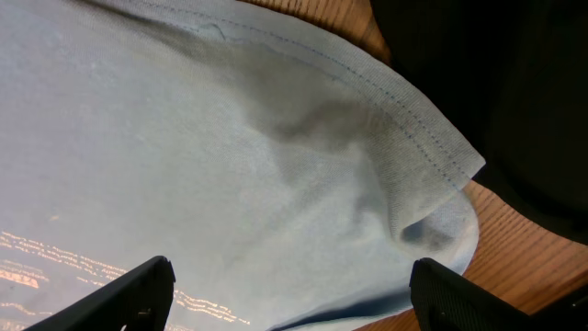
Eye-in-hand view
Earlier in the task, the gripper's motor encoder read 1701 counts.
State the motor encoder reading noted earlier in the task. The motor encoder reading was 1701 counts.
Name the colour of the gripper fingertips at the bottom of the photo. Black
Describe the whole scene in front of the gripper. A pale grey-blue piece of fabric with stitched seams lies over a brown wood-grained surface, with one corner folded. A black item lies at the upper right, and two dark gripper fingertips reach in from the bottom edge.
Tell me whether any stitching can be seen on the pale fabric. Yes, lines of stitching can be seen on the pale fabric.
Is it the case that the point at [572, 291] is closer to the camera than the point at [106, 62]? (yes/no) no
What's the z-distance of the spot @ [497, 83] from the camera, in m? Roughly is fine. 0.11 metres
